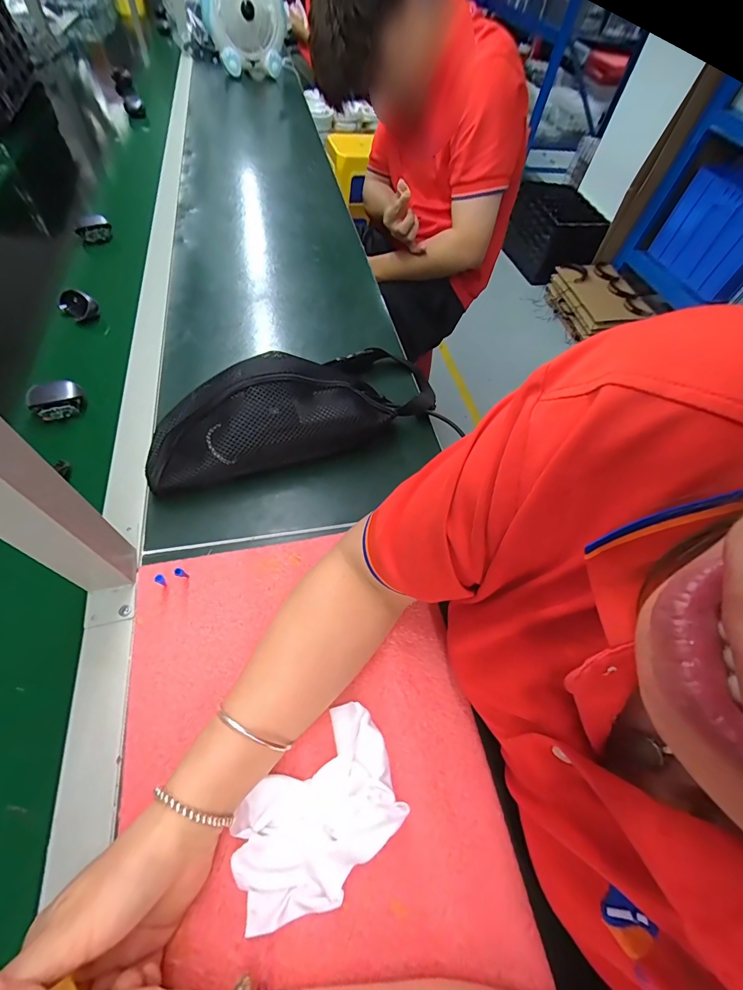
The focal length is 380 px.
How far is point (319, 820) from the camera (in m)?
0.26
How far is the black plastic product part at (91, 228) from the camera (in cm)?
63.5
